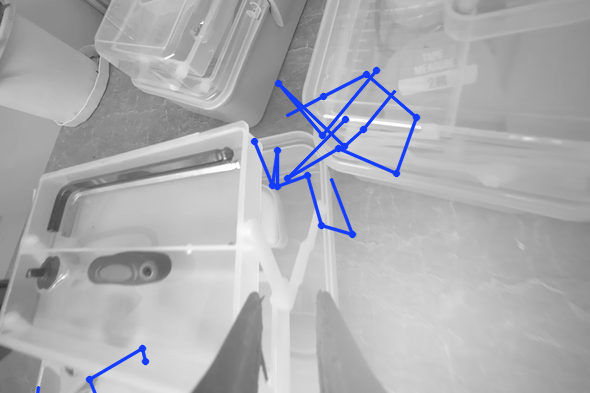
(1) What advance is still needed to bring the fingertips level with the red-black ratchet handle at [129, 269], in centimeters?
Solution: 4.2cm in the pointing direction.
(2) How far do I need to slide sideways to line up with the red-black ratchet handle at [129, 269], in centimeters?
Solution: Around 9.4cm to the left.
